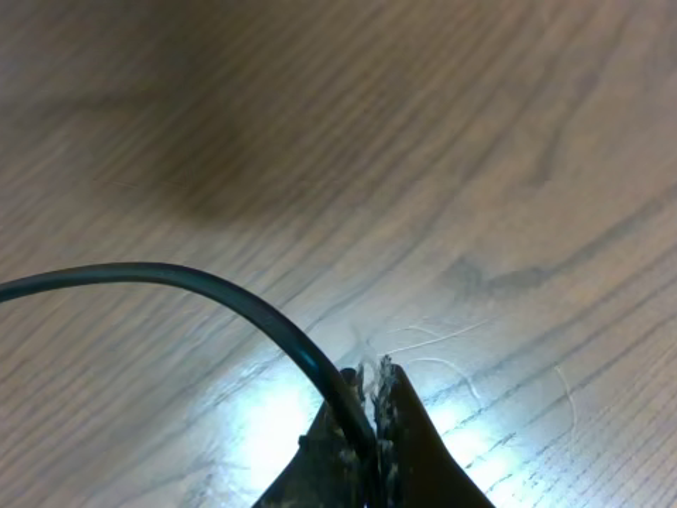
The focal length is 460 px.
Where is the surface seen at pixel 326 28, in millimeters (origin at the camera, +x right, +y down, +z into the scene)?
(-4, -83, 169)

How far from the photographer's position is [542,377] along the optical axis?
0.647ft

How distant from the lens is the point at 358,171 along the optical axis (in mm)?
177

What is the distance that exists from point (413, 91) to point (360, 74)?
2.2 cm

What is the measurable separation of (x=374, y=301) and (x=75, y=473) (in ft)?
0.434

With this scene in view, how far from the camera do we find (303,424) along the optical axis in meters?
0.187

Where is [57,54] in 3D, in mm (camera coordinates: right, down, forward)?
(-97, -69, 160)

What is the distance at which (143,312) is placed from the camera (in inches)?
6.87

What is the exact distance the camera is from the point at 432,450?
64 mm

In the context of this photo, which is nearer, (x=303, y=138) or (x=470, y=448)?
(x=303, y=138)

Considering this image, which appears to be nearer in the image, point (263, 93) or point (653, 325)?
point (263, 93)

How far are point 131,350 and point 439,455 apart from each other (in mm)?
146

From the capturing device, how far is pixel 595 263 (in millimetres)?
193

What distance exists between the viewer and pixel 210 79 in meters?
0.167

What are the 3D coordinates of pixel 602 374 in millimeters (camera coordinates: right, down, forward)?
(120, 55, 201)

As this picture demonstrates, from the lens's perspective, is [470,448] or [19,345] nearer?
[19,345]

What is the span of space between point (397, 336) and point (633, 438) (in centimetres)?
12.7

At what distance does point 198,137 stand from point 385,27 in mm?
81

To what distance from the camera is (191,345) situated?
0.178 m

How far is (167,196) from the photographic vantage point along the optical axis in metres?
0.170

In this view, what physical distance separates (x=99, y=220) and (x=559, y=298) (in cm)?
18.6
